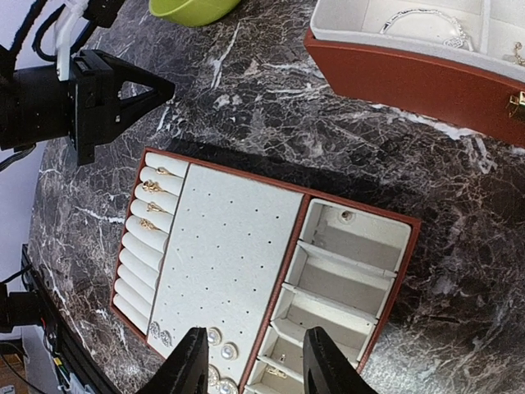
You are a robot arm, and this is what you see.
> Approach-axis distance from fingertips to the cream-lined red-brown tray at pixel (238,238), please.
76 millimeters from the fingertips.
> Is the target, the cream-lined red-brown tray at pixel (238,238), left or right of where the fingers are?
Hmm, left.
